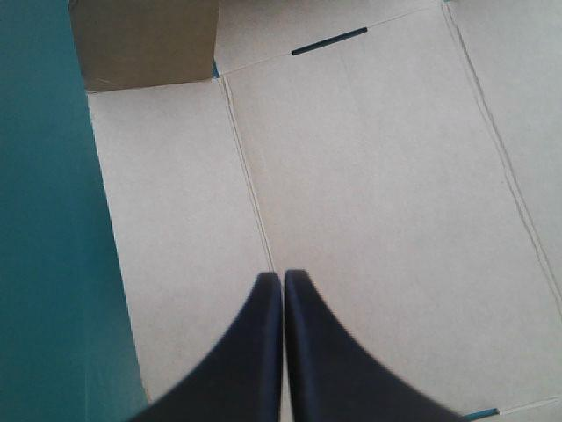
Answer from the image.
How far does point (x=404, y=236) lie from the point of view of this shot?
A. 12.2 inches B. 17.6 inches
A.
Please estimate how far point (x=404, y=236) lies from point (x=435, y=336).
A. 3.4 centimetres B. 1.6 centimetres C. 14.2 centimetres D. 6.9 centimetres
D.
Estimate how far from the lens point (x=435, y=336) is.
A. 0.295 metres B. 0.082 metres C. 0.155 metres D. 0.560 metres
A.
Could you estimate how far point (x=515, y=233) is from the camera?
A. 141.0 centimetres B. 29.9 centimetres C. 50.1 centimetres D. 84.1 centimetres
B.
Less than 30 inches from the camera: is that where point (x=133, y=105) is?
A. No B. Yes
B.
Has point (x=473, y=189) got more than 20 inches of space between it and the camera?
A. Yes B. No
B.
